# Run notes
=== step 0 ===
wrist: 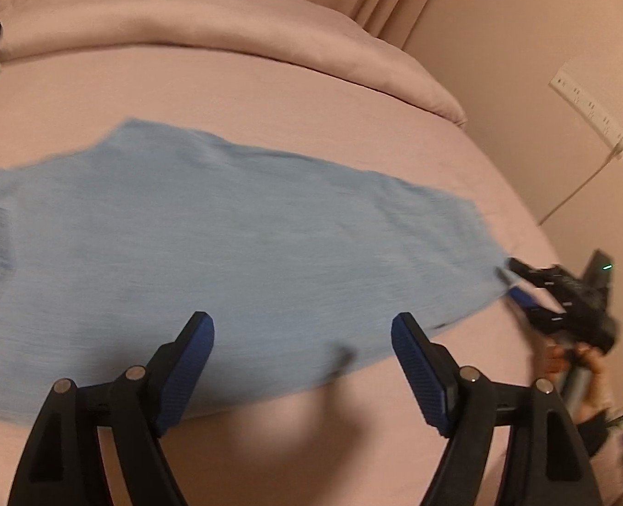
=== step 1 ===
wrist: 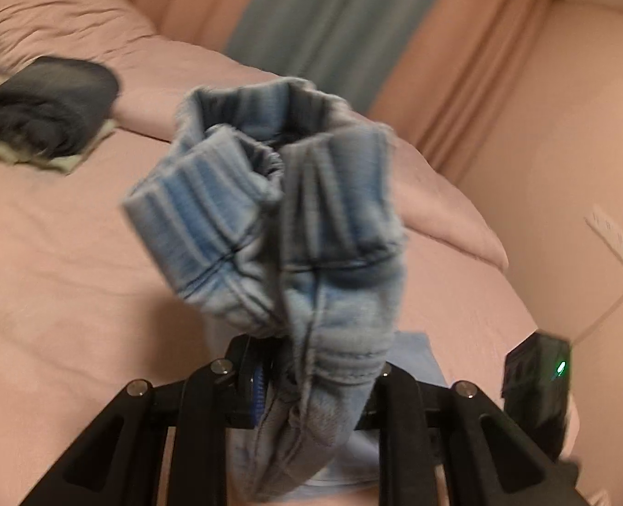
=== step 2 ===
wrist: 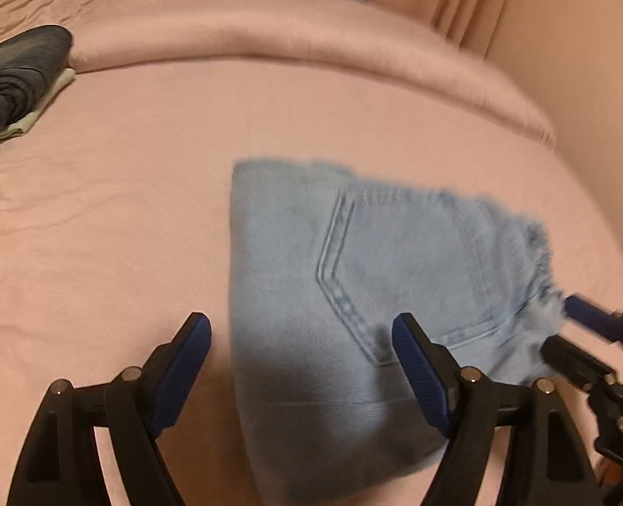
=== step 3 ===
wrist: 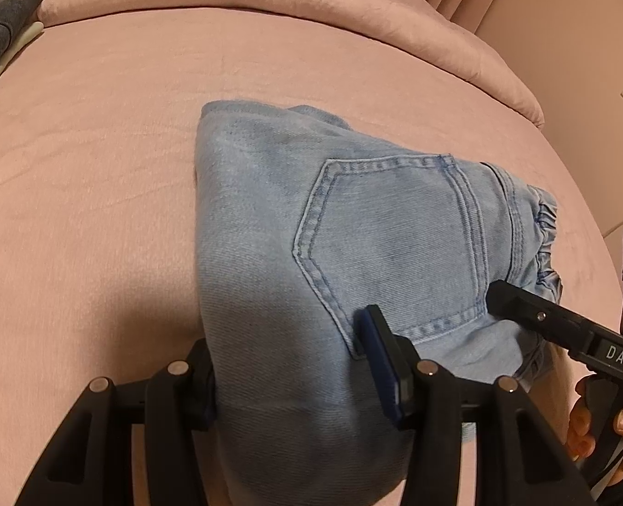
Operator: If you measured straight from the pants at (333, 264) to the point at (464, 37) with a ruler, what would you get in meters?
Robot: 0.616 m
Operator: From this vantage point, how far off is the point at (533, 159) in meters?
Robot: 0.389 m
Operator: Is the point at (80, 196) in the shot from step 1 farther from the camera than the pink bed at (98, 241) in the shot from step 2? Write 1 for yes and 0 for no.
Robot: 1
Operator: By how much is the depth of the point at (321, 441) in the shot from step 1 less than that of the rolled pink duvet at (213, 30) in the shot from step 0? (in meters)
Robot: 0.262 m
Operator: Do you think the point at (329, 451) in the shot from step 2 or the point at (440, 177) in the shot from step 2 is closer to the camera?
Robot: the point at (329, 451) in the shot from step 2
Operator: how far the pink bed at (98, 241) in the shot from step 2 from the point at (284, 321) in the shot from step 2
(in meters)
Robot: 0.133 m
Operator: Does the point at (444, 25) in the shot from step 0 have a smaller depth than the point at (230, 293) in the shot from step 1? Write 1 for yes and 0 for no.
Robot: 0
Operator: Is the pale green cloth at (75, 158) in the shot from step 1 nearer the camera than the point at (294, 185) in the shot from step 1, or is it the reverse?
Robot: the point at (294, 185) in the shot from step 1
